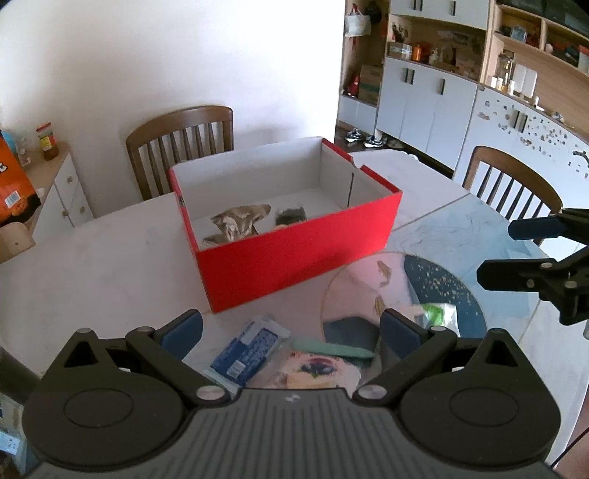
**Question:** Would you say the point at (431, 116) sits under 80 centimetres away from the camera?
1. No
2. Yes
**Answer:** 1

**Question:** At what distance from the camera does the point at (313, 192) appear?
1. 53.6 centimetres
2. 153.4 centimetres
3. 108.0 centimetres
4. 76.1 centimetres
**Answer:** 1

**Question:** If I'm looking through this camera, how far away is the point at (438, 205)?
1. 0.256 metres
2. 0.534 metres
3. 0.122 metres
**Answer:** 2

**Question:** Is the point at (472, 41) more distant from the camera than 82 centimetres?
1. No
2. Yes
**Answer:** 2

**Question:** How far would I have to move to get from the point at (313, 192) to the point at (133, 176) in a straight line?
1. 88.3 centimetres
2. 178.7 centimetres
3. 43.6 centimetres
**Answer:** 1

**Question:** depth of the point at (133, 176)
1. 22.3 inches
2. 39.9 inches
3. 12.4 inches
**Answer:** 2

